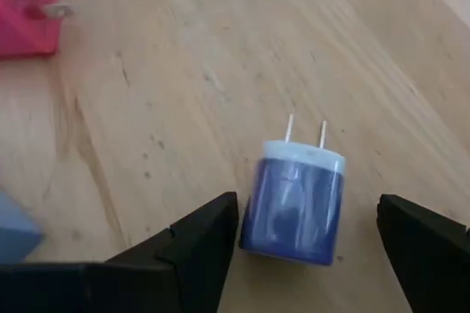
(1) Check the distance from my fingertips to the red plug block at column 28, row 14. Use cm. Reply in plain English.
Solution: The gap from the gripper tips to the red plug block at column 28, row 14 is around 13.8 centimeters.
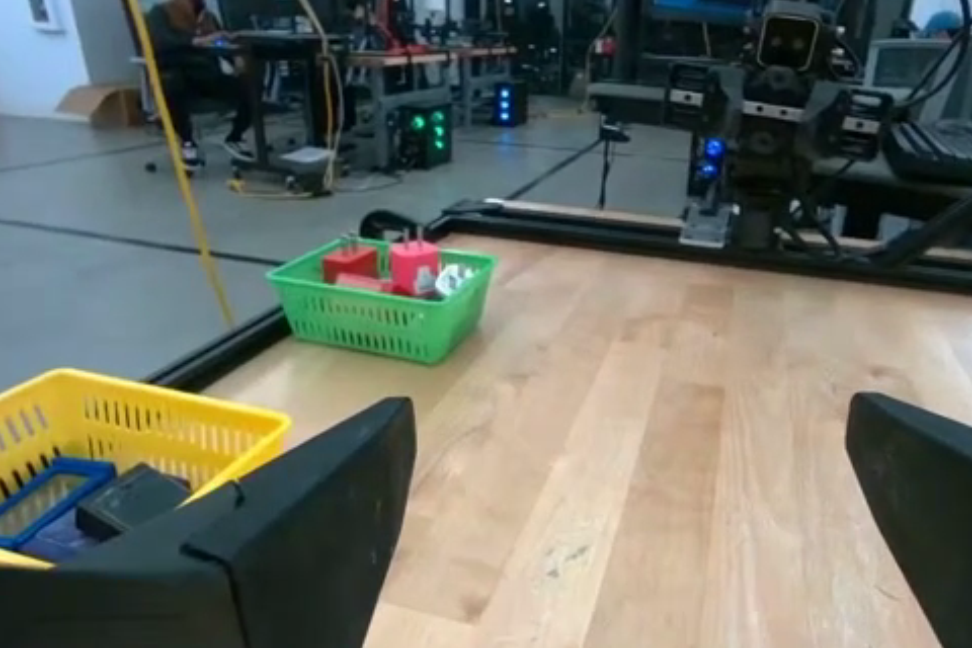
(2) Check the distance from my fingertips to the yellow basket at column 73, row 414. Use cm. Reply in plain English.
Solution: The gap from the gripper tips to the yellow basket at column 73, row 414 is around 37.7 centimeters.
